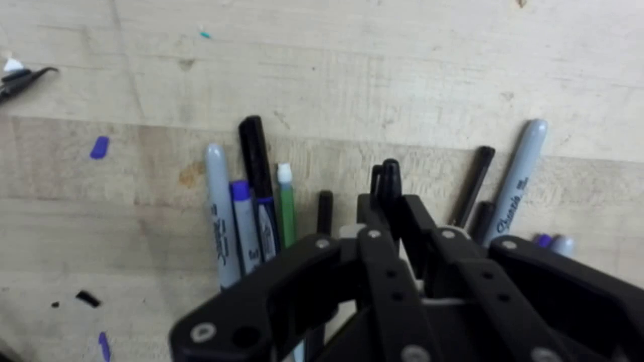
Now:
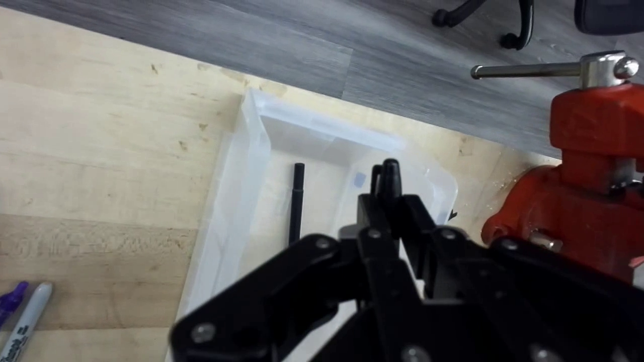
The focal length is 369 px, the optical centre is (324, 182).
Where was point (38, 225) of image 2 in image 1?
[567, 168]
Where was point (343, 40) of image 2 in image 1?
out of view
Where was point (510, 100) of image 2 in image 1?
out of view
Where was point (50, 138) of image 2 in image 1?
[606, 53]
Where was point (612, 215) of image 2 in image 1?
out of view
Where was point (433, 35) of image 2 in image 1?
out of view
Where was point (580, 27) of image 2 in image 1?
out of view
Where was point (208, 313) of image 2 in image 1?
on the gripper
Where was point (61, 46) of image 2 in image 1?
out of view
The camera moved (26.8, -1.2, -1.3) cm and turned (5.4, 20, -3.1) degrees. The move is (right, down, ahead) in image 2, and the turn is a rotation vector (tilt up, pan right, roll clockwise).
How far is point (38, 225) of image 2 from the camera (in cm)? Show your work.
Same point in image 1: (567, 168)
Lens distortion: small
Corrected for the turn = (567, 168) rotated by (-5.4, -20, 3.1) degrees = (411, 211)
Parallax in x = 411 - 38 = 373 px
Pixels from centre = 411 - 324 = 87 px
Depth = (focal length × move right - pixels from centre × move ahead) / parallax = (369 × 26.8 - 87 × (-1.3)) / 373 = (9889.2 - (-113.1)) / 373 = 10002.3 / 373 = 26.8 cm
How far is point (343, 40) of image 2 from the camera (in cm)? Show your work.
Same point in image 1: out of view, so can't triangulate
Depth ≈ 129.8 cm
